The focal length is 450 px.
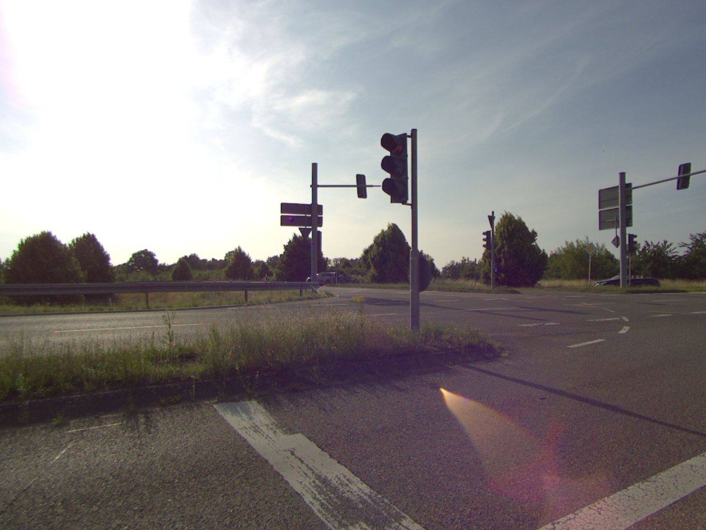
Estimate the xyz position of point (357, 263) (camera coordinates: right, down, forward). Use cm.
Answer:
(69, -22, 7427)

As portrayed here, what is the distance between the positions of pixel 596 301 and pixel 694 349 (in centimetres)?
1107

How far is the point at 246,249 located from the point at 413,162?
71023 millimetres

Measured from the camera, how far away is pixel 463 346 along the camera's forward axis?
24.4ft

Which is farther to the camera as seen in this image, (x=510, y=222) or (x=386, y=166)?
(x=510, y=222)

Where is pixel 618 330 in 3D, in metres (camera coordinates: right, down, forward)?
(6.04, 1.43, 10.46)

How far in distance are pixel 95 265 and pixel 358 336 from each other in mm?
55063

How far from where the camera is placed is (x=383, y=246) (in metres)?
56.6

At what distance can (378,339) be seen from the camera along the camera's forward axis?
700 cm

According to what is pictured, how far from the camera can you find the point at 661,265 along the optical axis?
223 feet

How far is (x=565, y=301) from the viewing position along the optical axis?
18569mm

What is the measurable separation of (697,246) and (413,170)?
79.3m

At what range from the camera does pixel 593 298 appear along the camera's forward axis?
65.9 feet

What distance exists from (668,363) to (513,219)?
42474mm

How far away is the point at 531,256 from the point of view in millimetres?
46153

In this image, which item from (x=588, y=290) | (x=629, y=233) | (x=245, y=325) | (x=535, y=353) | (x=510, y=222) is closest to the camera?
(x=245, y=325)

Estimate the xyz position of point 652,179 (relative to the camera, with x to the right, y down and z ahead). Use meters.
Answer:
(17.91, -4.91, 27.60)

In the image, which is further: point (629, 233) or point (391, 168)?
point (629, 233)

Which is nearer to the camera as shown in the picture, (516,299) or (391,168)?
(391,168)

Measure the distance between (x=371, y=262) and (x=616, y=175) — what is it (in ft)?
102

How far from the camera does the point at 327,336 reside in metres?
6.70

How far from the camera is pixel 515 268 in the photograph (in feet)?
159

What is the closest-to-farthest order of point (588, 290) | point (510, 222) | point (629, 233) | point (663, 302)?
point (663, 302)
point (588, 290)
point (629, 233)
point (510, 222)
